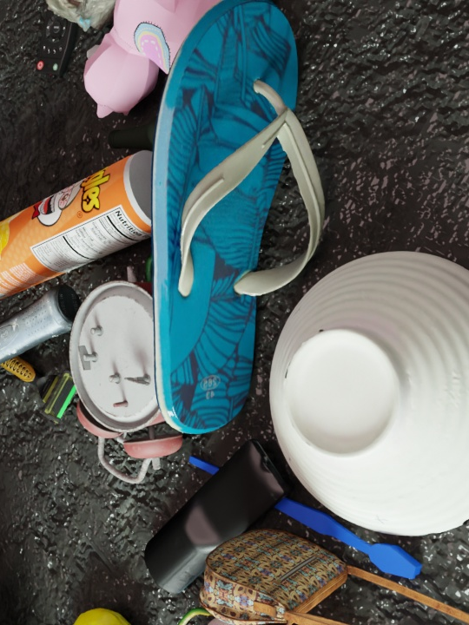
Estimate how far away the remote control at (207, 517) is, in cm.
56.8
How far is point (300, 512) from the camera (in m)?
0.53
